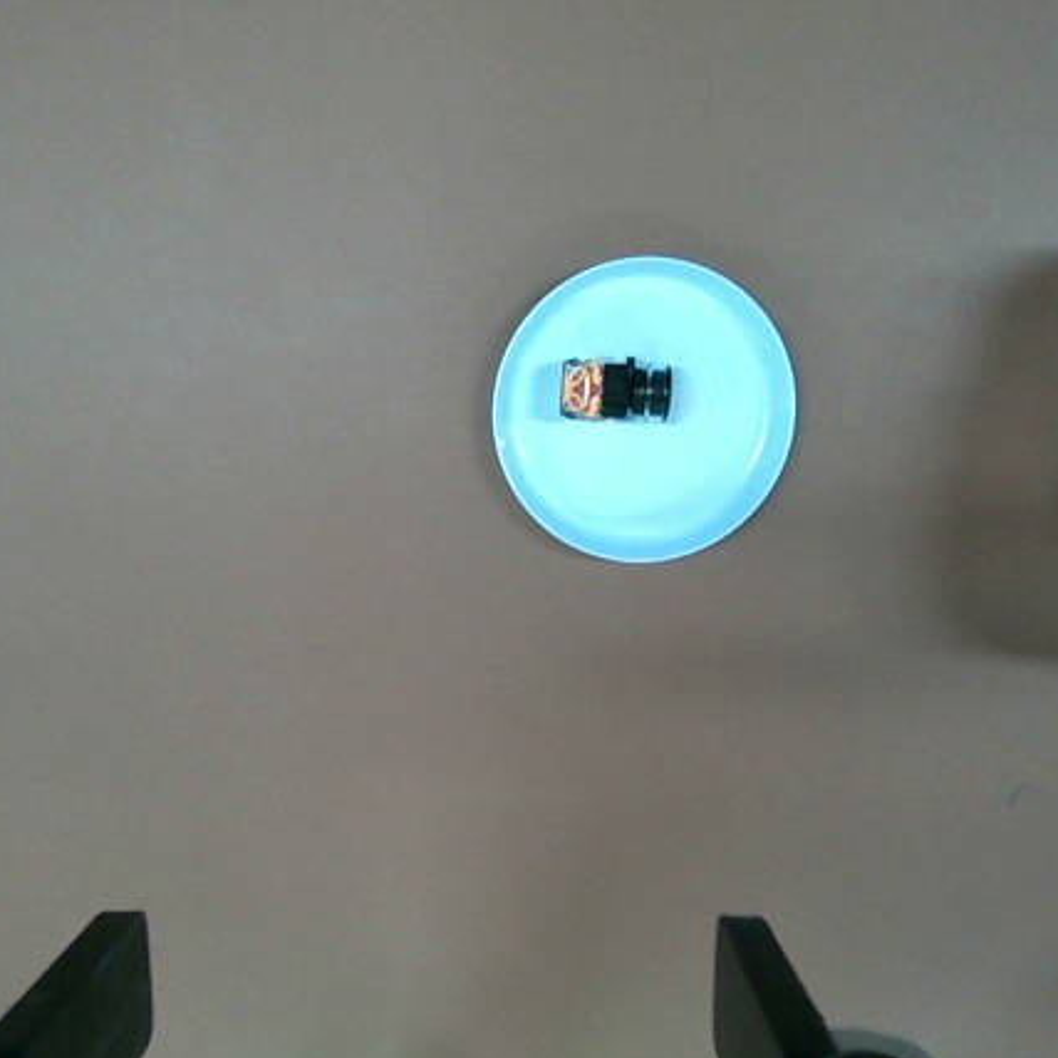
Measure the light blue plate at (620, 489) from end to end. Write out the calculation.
Physical span ~ 18.5 cm
Edges: (644, 258), (644, 561)
Span in the image = 561 - 258 = 303 px
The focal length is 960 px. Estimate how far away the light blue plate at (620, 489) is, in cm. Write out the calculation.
Depth = focal length * physical span / span in the image = 960 * 18.5 / 303 = 58.6 cm
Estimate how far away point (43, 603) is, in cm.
65.8
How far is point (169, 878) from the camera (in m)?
0.701
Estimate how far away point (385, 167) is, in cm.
58.6
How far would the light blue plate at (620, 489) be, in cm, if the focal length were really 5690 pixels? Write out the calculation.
Depth = focal length * physical span / span in the image = 5690 * 18.5 / 303 = 347.4 cm
